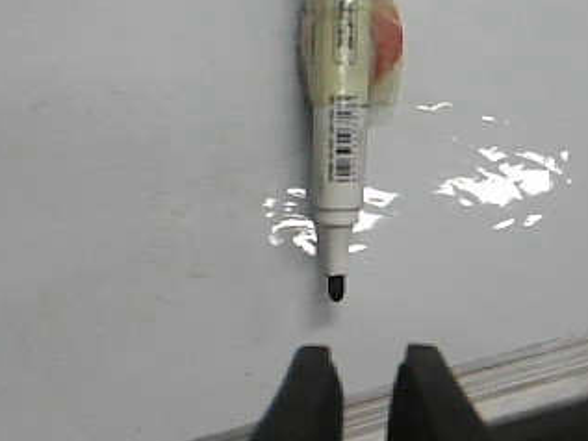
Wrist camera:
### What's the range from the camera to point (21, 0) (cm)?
Point (21, 0) sits about 25.8 centimeters away.

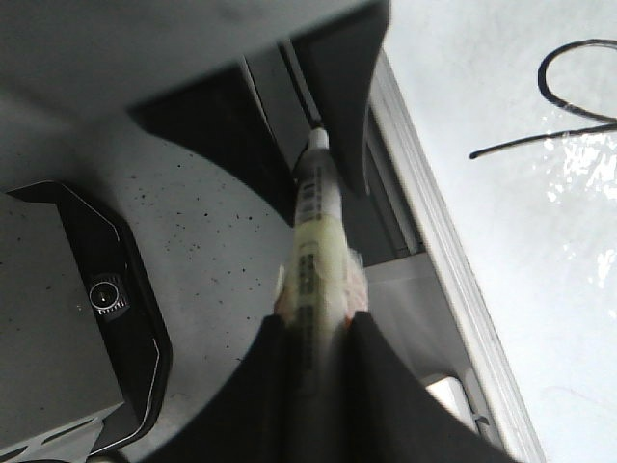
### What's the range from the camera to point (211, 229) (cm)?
Point (211, 229) sits about 108.2 centimeters away.

